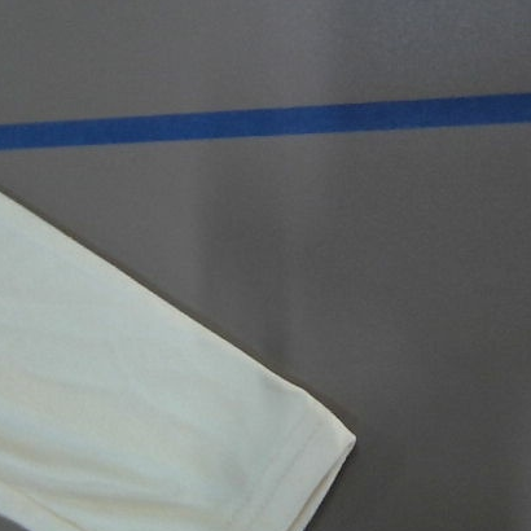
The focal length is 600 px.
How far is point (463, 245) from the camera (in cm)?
21.0
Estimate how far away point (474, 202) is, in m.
0.209
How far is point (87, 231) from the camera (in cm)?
23.3
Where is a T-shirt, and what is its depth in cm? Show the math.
Location: (88, 390)
Endpoints: (2, 516), (150, 291)
Size in the image = √((150 - 2)² + (516 - 291)²) = 269 px
Physical size ≈ 10.7 cm
Depth = focal length × physical size / size in the image = 600 × 10.7 / 269 = 23.9 cm
